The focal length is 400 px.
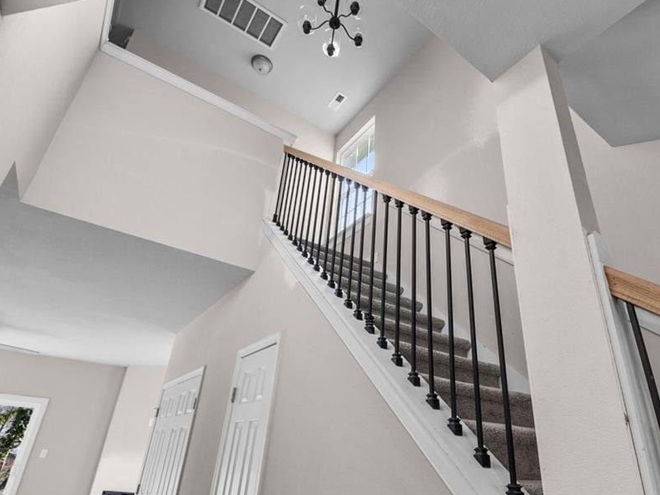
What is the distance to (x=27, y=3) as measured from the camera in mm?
1405

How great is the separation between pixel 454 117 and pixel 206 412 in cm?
343

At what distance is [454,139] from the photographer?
149 inches

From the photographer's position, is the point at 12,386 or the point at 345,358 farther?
the point at 12,386

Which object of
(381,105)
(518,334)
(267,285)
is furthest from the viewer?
(381,105)

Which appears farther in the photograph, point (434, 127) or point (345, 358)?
point (434, 127)

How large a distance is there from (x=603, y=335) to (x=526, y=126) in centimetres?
74

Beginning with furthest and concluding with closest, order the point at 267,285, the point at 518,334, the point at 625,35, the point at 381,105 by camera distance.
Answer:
the point at 381,105, the point at 267,285, the point at 518,334, the point at 625,35

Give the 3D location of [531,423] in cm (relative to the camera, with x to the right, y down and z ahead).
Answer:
(100, 87, 188)

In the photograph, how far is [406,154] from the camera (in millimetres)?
4542

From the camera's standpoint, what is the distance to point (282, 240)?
3036mm

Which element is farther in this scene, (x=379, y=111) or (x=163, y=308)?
(x=379, y=111)

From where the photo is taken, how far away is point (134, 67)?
3.33 m

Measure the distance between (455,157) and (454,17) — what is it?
8.03ft

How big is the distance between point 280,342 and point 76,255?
6.10 ft

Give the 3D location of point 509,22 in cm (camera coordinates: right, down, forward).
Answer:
(61, -75, 133)

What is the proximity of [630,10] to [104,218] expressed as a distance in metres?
3.01

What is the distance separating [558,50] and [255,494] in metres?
2.44

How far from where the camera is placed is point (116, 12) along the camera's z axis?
526 centimetres

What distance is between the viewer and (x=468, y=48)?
1.44 meters

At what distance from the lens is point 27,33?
5.36 ft

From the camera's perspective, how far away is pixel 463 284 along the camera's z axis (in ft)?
10.1

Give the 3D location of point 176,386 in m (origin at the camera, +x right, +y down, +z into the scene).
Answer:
(-1.55, 1.42, 4.24)
